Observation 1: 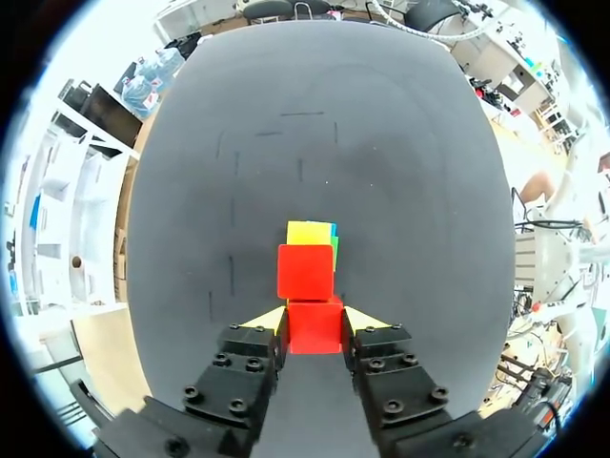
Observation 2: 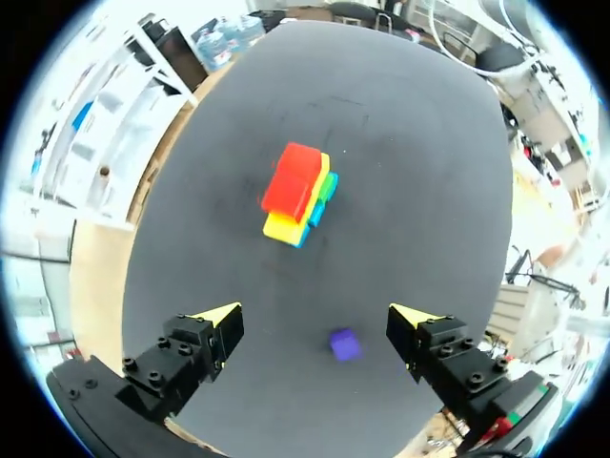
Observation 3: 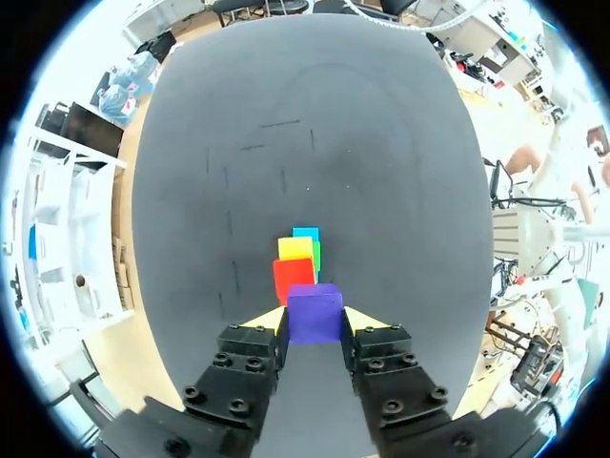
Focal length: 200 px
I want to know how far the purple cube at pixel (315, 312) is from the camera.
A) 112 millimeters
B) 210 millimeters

A

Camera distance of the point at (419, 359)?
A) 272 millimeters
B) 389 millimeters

A

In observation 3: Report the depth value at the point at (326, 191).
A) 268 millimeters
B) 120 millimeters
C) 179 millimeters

A

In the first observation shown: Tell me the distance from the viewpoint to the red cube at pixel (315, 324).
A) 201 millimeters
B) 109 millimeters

B

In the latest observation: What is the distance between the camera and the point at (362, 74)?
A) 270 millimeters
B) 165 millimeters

A

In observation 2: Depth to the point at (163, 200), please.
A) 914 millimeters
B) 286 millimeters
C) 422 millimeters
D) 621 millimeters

B

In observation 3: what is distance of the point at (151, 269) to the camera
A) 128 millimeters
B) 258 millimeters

B

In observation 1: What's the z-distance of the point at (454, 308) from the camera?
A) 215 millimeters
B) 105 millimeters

A

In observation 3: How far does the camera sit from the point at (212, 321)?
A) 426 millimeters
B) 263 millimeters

B

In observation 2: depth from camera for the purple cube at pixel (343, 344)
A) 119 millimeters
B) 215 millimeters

B

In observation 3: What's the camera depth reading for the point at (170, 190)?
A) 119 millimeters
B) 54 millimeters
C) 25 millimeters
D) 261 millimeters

D

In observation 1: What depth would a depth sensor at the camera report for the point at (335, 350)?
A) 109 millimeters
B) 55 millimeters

A

